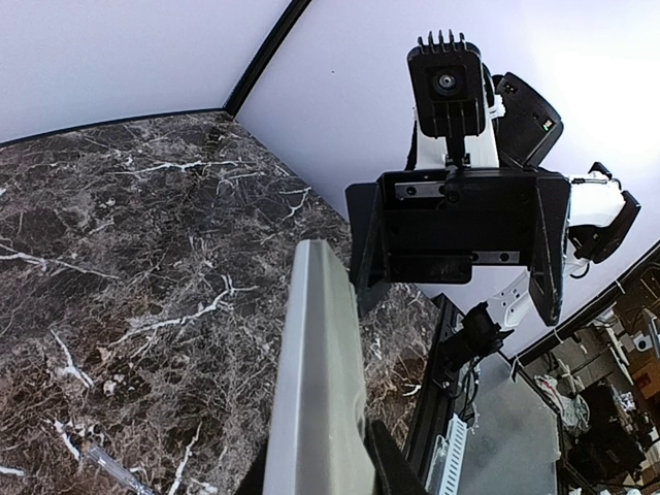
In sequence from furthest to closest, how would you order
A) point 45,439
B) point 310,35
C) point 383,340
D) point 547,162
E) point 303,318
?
1. point 310,35
2. point 547,162
3. point 383,340
4. point 45,439
5. point 303,318

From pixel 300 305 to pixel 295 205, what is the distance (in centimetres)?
61.2

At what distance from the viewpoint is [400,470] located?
6.4cm

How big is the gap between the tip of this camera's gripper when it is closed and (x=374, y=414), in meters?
0.41

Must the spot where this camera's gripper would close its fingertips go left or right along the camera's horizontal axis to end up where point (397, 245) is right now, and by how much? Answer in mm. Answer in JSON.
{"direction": "right", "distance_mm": 45}

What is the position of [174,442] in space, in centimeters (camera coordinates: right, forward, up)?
(-14.1, 28.4, -18.6)

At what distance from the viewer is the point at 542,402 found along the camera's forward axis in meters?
0.80

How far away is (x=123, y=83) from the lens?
0.51 meters

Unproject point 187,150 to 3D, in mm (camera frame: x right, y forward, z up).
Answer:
(-250, 609, 183)

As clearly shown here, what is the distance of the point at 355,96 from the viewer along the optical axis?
764mm

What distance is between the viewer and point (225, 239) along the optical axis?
0.52 meters

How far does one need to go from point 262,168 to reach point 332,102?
242 mm

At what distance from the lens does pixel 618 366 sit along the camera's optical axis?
2.91m

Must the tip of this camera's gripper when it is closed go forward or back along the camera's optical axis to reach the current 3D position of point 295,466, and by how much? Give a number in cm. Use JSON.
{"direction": "back", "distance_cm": 3.7}

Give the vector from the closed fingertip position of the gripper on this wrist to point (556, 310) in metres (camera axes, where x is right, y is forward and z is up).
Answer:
(0.089, 0.023, 0.030)

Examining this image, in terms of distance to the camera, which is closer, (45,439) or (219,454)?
(45,439)

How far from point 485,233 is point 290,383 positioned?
0.16m

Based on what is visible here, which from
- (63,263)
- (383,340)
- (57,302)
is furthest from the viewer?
(383,340)

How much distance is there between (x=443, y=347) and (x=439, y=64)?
1.995ft

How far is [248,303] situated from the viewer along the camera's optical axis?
1.525 ft

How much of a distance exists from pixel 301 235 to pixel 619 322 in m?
0.81

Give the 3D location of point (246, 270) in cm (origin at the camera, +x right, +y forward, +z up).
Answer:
(-10.8, 50.5, -3.2)

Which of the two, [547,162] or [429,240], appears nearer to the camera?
[429,240]

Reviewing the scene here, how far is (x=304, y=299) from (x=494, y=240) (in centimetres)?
14.2

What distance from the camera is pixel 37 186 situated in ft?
1.17

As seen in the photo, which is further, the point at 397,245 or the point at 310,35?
the point at 310,35

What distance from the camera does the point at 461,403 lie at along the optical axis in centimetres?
58.8
